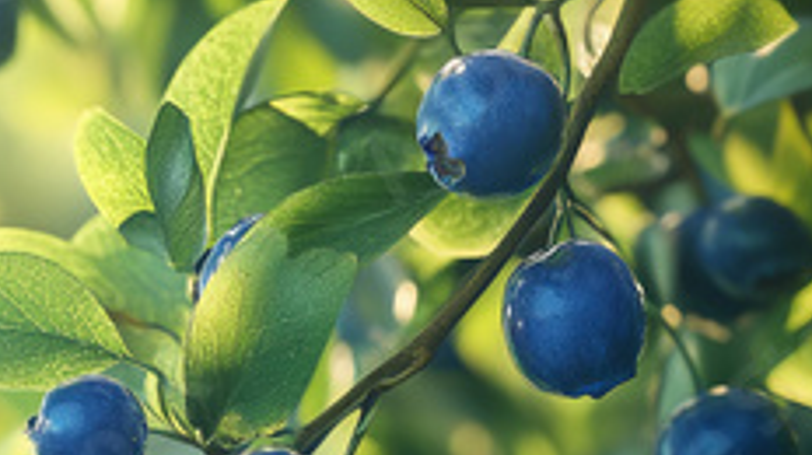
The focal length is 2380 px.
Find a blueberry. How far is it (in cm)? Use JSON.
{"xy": [575, 320], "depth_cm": 21.0}
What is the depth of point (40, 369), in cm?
21.2
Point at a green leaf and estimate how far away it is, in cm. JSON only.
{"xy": [288, 299], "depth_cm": 20.3}
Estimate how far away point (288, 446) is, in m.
0.206
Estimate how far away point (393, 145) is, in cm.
24.2
